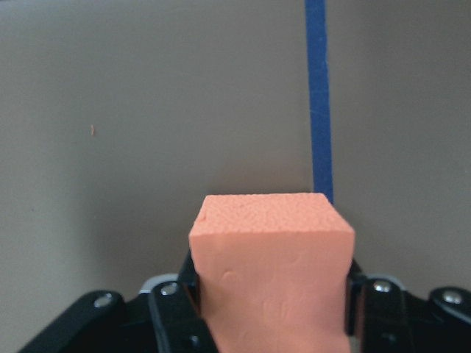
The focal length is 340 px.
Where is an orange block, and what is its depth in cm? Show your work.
Location: (272, 254)
Endpoints: (198, 273), (346, 273)
Size in the image = 346 - 198 = 148 px
Physical size ≈ 5.2 cm
Distance = focal length * physical size / size in the image = 340 * 5.2 / 148 = 11.9 cm
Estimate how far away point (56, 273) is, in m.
0.189
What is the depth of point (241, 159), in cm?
17.5
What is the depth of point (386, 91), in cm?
16.7
